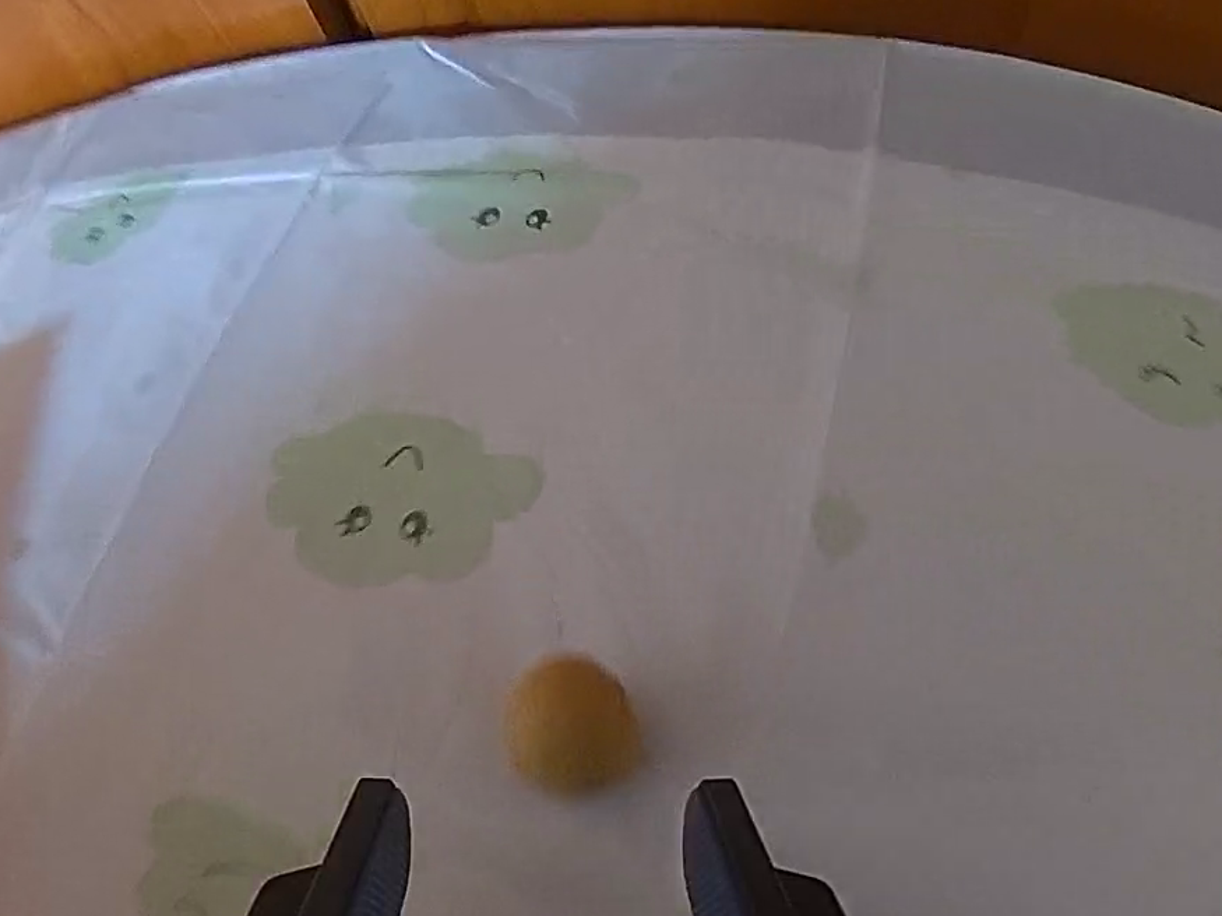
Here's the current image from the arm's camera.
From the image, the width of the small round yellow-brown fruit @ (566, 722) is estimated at 23 millimetres.
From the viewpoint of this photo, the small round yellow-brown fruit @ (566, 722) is 142 millimetres away.
